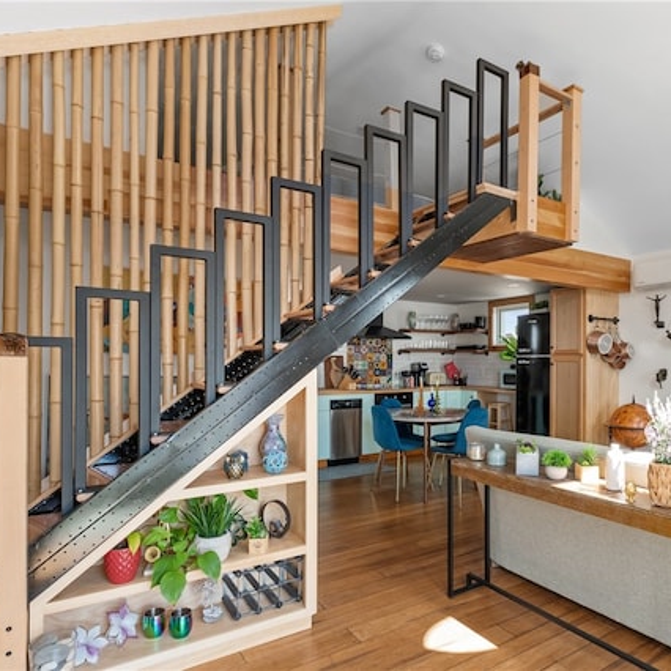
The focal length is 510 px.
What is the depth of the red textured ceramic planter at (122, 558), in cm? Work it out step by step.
Edges: (128, 535), (128, 583)
Actual span ≈ 19.1 cm
Apparent span = 583 − 535 = 48 px
Distance = focal length × actual span / apparent span = 510 × 19.1 / 48 = 202.9 cm
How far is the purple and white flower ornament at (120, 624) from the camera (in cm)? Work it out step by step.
Edges: (123, 603), (123, 644)
Actual span ≈ 17.2 cm
Apparent span = 644 − 603 = 41 px
Distance = focal length × actual span / apparent span = 510 × 17.2 / 41 = 214.0 cm
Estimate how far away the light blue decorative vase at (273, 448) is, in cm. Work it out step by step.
Edges: (269, 416), (276, 474)
Actual span ≈ 27.7 cm
Apparent span = √((276 − 269)² + (474 − 416)²) = 58 px
Distance = focal length × actual span / apparent span = 510 × 27.7 / 58 = 243.6 cm
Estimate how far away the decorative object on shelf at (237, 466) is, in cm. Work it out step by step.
Edges: (236, 449), (236, 479)
Actual span ≈ 13.9 cm
Apparent span = 479 − 449 = 30 px
Distance = focal length × actual span / apparent span = 510 × 13.9 / 30 = 236.3 cm
